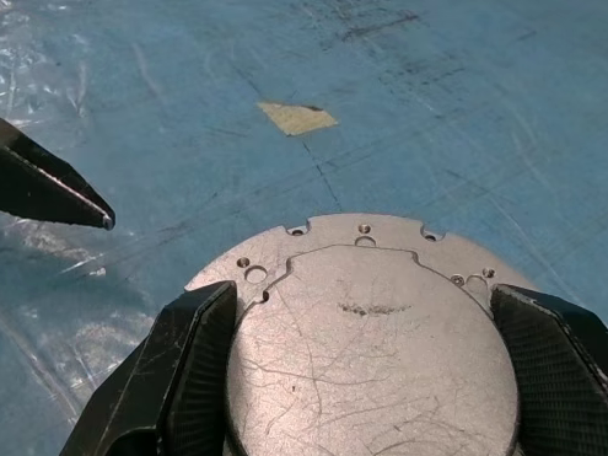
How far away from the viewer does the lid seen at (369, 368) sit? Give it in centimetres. 8.6 cm
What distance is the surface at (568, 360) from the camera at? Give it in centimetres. 7.4 cm
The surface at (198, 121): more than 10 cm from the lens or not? yes
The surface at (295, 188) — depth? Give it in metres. 0.184 m
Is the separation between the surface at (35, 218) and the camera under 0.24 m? yes
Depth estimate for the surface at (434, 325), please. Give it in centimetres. 9.3 cm
